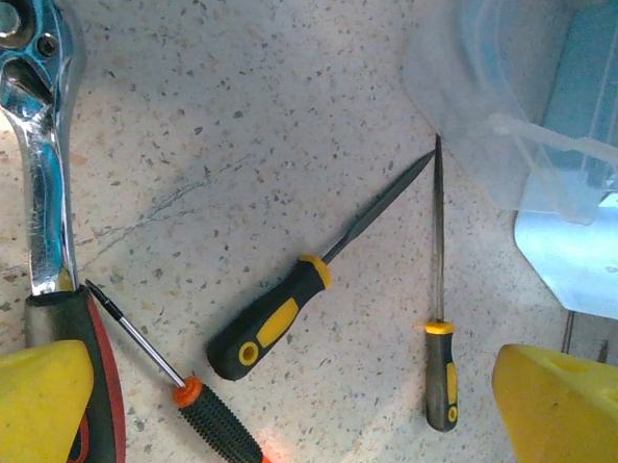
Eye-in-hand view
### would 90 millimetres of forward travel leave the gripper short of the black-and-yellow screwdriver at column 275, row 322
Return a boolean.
False

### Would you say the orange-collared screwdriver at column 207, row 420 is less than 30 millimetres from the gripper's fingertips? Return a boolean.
False

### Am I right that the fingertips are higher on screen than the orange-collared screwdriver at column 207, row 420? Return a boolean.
True.

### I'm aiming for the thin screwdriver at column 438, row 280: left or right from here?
Right.

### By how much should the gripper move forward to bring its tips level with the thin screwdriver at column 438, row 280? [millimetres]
132 millimetres.

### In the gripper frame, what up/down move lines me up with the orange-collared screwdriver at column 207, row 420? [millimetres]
Down 55 millimetres.

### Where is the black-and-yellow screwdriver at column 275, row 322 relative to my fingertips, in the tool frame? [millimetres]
Left 6 millimetres, down 32 millimetres and forward 51 millimetres.

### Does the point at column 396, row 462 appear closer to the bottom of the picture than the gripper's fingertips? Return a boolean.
True.

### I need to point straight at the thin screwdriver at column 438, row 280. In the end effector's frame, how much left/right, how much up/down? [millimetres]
Right 88 millimetres and down 70 millimetres.

